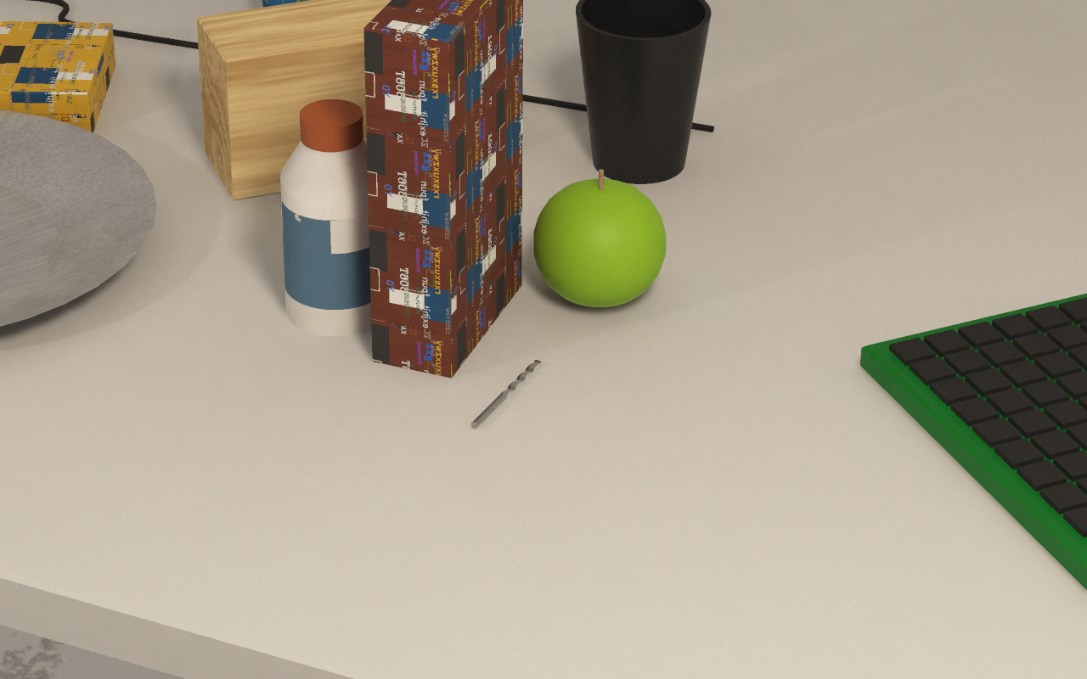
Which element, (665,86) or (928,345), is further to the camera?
(665,86)

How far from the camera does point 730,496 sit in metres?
1.31

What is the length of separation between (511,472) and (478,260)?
0.12 meters

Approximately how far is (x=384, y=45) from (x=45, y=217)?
284 millimetres

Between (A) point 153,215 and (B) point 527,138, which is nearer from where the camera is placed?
(A) point 153,215

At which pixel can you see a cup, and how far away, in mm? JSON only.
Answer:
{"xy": [641, 83], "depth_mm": 1520}

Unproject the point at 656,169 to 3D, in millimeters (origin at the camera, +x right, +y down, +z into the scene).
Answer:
(60, -91, 1555)

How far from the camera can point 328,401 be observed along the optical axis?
4.508 ft

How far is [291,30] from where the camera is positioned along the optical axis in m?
1.53

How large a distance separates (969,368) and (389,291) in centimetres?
27.5

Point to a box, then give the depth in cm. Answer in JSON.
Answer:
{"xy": [442, 176], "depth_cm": 133.6}

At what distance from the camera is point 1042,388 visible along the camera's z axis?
135.8 cm

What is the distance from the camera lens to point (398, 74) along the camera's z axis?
4.320ft

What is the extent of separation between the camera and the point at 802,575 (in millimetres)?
1259

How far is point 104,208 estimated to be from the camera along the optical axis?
1.51 metres

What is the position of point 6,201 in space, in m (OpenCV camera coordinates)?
(-0.281, -0.072, 1.529)

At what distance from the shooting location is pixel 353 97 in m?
1.53

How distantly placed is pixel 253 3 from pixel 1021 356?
0.58 meters

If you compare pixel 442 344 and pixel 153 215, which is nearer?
pixel 442 344
